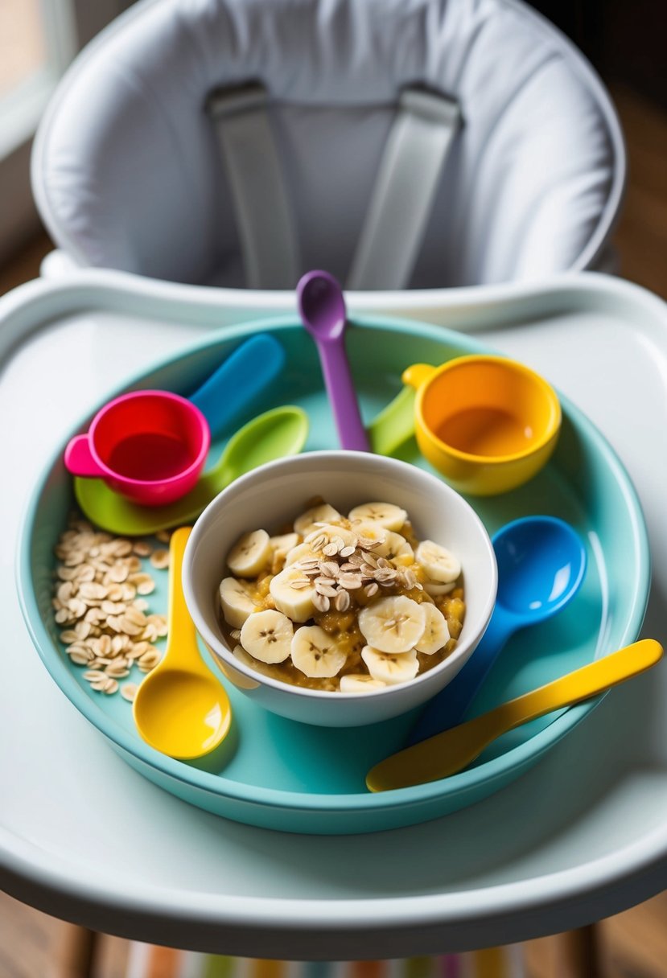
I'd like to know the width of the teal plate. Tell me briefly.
The true width of the teal plate is 23.5 centimeters.
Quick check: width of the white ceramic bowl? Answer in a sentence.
The real-world width of the white ceramic bowl is close to 12.1 centimeters.
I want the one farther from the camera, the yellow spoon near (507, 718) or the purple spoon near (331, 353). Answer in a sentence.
For the yellow spoon near (507, 718) versus the purple spoon near (331, 353), the deeper object is the purple spoon.
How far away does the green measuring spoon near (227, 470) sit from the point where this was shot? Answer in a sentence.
The distance from the camera to the green measuring spoon near (227, 470) comes out to 64.8 centimeters.
